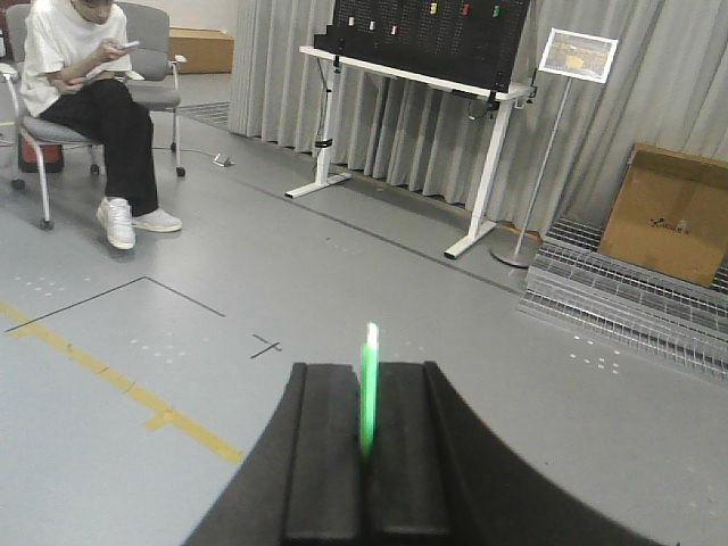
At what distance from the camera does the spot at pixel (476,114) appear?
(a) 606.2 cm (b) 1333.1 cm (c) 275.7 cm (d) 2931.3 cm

c

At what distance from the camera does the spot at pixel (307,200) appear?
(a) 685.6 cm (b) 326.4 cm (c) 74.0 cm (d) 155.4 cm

b

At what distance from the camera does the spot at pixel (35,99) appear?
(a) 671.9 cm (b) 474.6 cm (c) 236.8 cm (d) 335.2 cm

c

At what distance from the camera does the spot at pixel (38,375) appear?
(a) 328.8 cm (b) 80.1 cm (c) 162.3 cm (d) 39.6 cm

c

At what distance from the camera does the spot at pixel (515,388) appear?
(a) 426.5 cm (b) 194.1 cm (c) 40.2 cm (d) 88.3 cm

b

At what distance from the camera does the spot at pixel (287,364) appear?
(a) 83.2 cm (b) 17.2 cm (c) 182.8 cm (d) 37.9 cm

c

